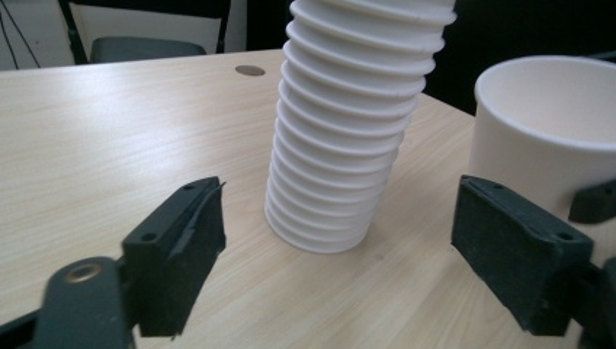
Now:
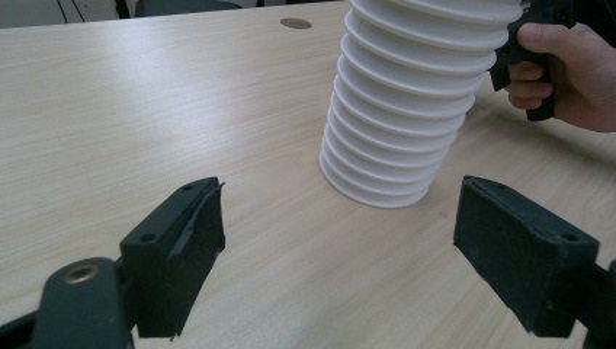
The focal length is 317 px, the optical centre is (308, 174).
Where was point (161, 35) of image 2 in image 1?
[114, 83]
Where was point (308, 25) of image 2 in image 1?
[262, 72]
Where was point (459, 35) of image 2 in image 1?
[372, 107]
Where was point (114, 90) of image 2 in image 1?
[59, 141]
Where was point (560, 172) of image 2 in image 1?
hidden
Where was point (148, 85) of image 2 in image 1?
[97, 134]
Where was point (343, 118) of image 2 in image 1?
[282, 172]
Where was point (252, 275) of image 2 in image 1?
[191, 330]
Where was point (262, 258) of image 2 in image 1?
[202, 311]
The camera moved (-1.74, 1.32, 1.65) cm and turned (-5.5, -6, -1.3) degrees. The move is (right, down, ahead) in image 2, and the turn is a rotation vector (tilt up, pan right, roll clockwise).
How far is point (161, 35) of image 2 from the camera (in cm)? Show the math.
Match in image 1: (114, 83)
Lens distortion: small
Without the rotation = (114, 83) rotated by (5.5, 6, 1.3) degrees = (154, 51)
Shift in y = 51 - 35 = 16 px
Pixels from centre = 51 - 174 = -123 px
Depth = (focal length × move down - pixels from centre × move ahead) / shift = (317 × 1.32 - (-123) × 1.65) / 16 = (418.44 - (-202.95)) / 16 = 621.39 / 16 = 38.8 cm
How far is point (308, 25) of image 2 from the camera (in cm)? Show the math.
Match in image 1: (262, 72)
Lens distortion: small
Without the rotation = (262, 72) rotated by (5.5, 6, 1.3) degrees = (297, 38)
Shift in y = 38 - 25 = 13 px
Pixels from centre = 38 - 174 = -136 px
Depth = (focal length × move down - pixels from centre × move ahead) / shift = (317 × 1.32 - (-136) × 1.65) / 13 = (418.44 - (-224.4)) / 13 = 642.84 / 13 = 49.4 cm
